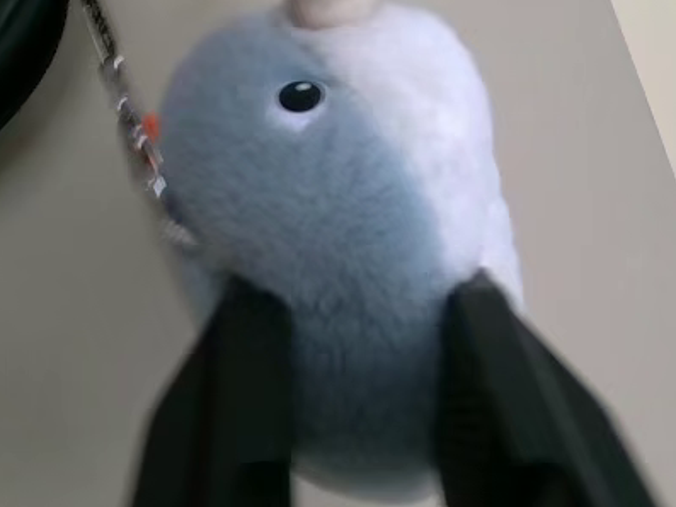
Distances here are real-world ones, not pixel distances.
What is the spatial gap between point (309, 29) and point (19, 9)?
2.55 inches

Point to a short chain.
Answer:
[113, 65]

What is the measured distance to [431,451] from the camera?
8.6 cm

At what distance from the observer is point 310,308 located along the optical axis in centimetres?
8.2

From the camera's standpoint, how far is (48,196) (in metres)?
0.124

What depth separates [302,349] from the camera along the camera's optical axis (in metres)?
0.082

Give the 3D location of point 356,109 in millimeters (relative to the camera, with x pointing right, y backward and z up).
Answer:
(2, -84, 18)

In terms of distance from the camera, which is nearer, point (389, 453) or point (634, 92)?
point (389, 453)

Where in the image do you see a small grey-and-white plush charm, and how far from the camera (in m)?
[334, 210], 0.081 m

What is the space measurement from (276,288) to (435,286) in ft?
0.063

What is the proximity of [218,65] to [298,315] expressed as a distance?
0.116ft

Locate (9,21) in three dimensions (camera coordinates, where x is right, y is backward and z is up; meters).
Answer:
(-0.061, -0.117, 0.043)

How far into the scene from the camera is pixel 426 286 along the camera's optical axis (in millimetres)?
82

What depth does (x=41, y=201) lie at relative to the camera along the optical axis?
0.123 meters

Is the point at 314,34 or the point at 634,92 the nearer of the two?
the point at 314,34

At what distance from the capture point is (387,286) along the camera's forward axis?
0.267ft

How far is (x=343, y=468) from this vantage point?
0.283 ft
